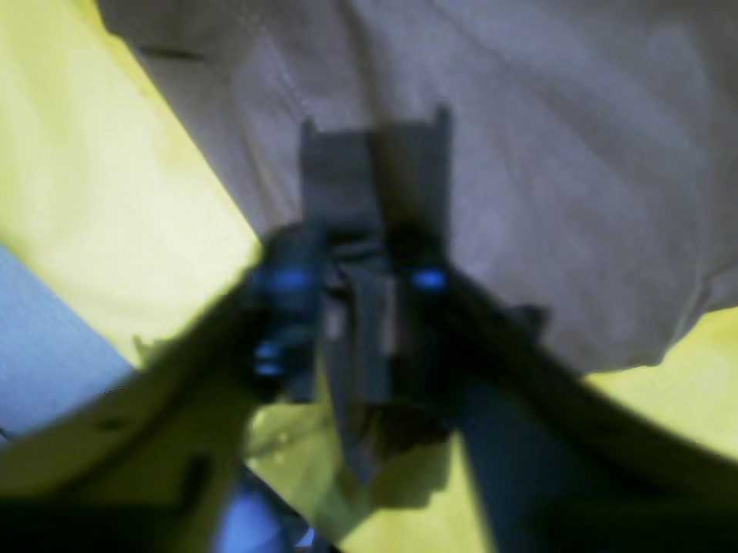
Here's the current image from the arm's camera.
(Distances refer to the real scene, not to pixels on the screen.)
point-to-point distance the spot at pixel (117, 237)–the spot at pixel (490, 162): 125 mm.
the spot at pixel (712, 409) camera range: 189 mm.
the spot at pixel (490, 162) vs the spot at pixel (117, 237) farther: The spot at pixel (117, 237).
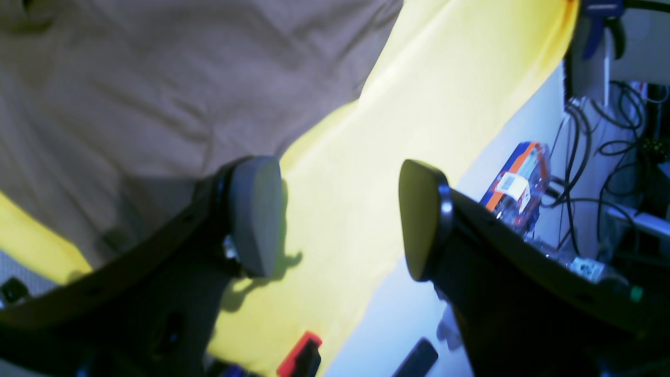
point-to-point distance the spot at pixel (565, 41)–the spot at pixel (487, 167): 267 mm.
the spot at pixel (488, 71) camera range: 378 mm.
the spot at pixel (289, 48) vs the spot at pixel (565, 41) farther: The spot at pixel (565, 41).
